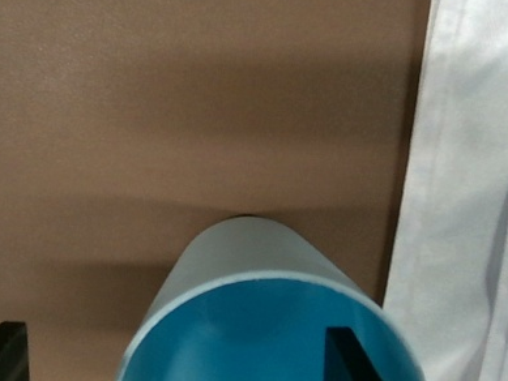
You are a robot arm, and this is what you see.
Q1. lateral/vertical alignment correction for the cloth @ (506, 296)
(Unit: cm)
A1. right: 12.7; up: 0.5

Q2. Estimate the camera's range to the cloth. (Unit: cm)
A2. 19.8

